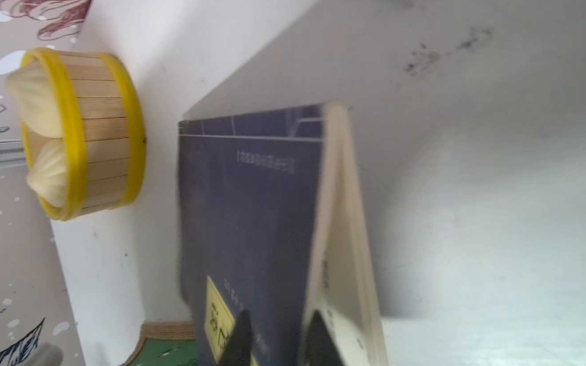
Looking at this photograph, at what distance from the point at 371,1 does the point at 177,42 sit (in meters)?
0.161

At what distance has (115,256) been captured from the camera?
1.262 feet

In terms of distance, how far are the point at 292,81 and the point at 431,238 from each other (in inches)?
4.10

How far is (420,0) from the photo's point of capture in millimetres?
124

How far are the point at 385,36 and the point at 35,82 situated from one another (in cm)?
30.0

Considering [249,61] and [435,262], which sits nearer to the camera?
[435,262]

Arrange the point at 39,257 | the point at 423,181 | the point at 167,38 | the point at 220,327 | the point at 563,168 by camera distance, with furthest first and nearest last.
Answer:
1. the point at 39,257
2. the point at 167,38
3. the point at 220,327
4. the point at 423,181
5. the point at 563,168

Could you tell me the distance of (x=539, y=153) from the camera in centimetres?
11.2

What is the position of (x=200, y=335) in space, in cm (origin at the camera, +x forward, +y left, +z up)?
(21.6, 6.5, -9.8)

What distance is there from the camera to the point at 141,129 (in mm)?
283

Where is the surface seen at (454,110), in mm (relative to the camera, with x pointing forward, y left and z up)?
(125, -66, 28)

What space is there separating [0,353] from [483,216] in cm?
76.4

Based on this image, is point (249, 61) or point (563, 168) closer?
point (563, 168)

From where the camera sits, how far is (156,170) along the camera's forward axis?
0.931 feet

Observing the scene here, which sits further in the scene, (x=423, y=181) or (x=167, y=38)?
(x=167, y=38)

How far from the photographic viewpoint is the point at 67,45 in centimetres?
40.5

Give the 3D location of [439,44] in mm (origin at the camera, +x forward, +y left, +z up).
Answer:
(123, -61, 54)

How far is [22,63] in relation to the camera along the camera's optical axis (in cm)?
28.1

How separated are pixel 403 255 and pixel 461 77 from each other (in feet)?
0.261

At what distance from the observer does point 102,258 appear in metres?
0.419

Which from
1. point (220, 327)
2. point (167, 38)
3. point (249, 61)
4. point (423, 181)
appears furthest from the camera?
point (167, 38)

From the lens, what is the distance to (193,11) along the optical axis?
8.29 inches

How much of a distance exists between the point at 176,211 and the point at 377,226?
0.190 meters
